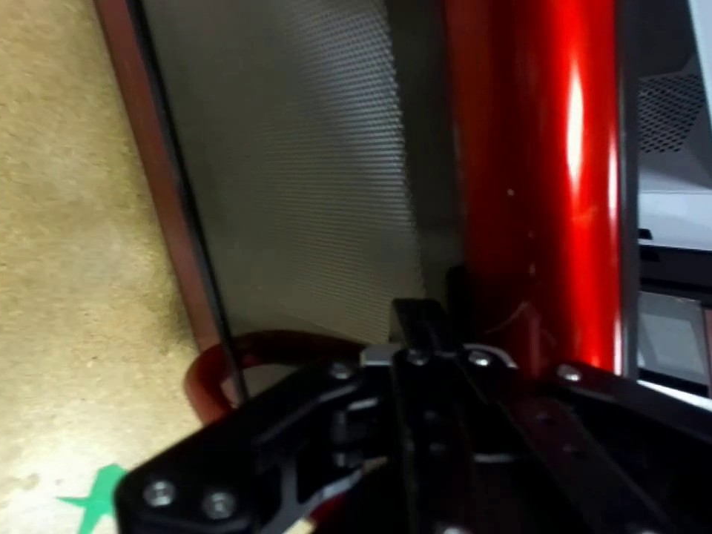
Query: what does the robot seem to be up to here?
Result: Opening or closing an appliance door
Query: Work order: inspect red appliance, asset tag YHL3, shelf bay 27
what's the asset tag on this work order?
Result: YHL3
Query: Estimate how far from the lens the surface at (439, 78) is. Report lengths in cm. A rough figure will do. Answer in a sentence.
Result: It's 16 centimeters away.
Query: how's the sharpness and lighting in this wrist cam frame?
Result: It's a bit soft and grainy, with strong glare on the shiny red surface.
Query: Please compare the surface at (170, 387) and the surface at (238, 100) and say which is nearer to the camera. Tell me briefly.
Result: Should be the surface at (238, 100).
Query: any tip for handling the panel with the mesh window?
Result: Move it gently along its hinge arc and don't press on the window.
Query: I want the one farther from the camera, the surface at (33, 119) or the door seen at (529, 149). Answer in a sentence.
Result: The surface at (33, 119) is more distant.
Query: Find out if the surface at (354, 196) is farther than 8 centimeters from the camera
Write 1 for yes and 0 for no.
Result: 1
